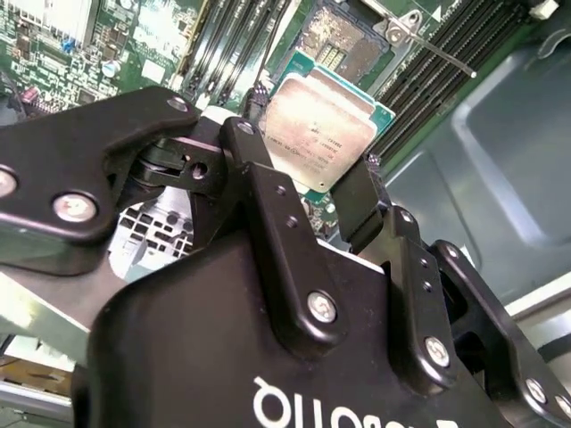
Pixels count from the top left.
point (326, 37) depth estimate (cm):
21.2
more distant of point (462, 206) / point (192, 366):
point (462, 206)
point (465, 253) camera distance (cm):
18.3
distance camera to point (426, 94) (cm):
23.3
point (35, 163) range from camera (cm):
6.3
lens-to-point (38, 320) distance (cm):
6.1
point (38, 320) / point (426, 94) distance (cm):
24.0
